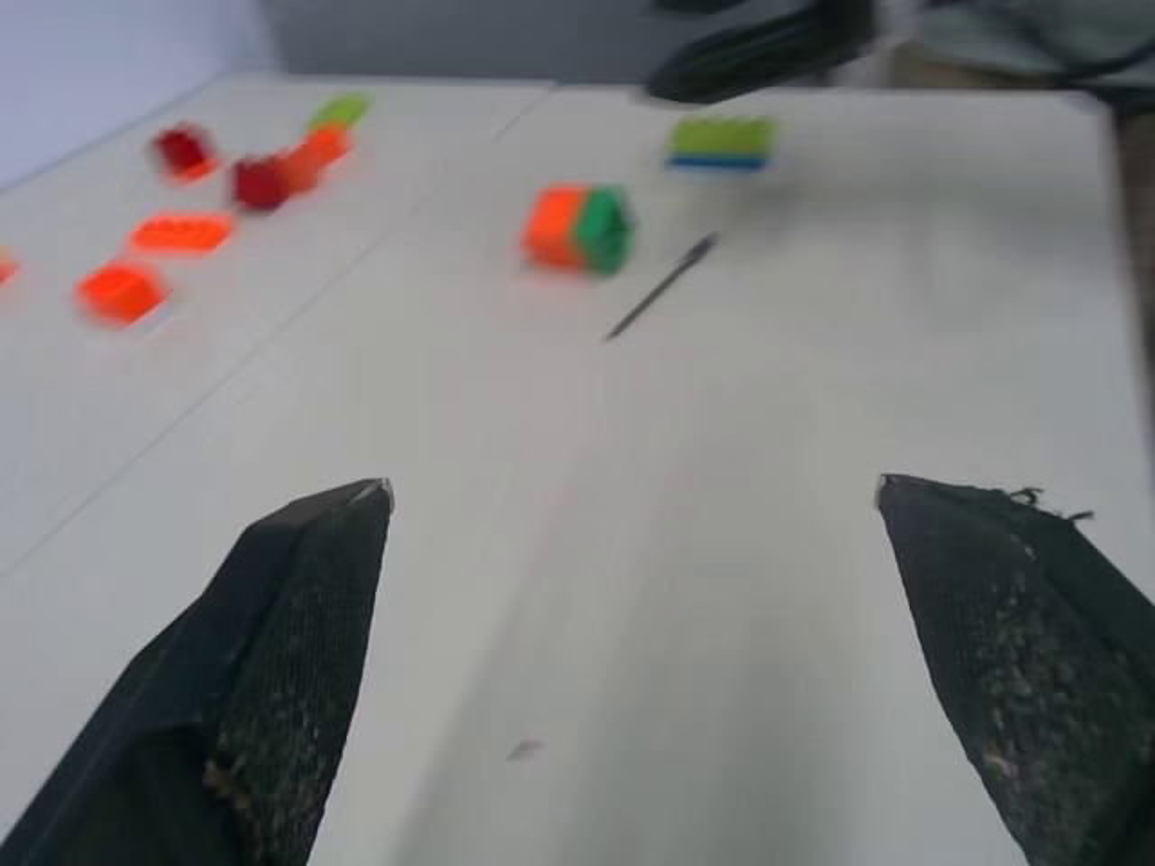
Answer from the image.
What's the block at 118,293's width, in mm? About 41mm
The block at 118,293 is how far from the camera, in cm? About 39.3cm
